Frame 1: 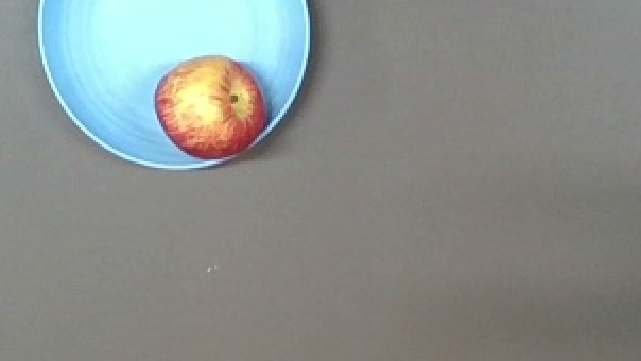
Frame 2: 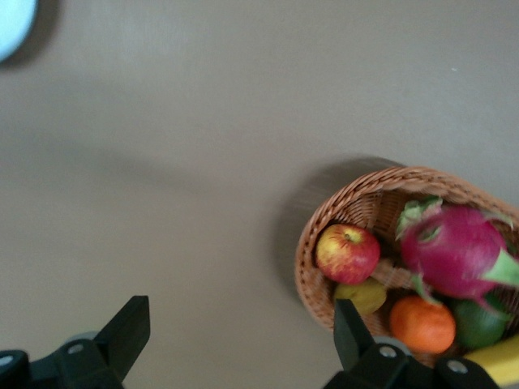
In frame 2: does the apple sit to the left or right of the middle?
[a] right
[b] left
a
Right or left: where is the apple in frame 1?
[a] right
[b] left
b
